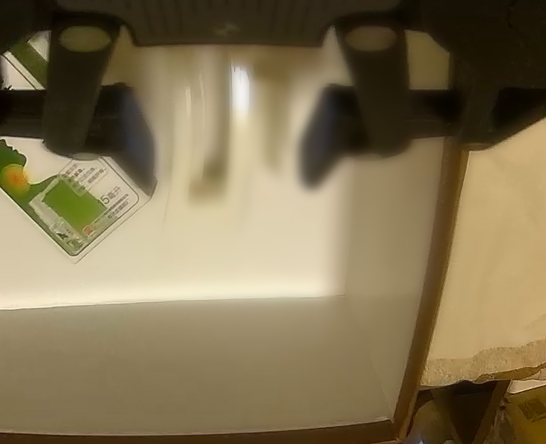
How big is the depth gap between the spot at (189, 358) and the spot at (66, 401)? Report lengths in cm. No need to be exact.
3 centimetres.
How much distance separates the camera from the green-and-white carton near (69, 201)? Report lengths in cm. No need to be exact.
22 centimetres.
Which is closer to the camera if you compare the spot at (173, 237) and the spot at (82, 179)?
The spot at (82, 179).
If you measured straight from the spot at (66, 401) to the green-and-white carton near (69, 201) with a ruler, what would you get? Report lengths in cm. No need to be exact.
9 centimetres.
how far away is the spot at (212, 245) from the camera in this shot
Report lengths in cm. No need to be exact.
26 centimetres.
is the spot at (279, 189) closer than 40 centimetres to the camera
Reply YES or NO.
YES.
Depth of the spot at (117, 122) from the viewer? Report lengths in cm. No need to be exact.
10 centimetres.
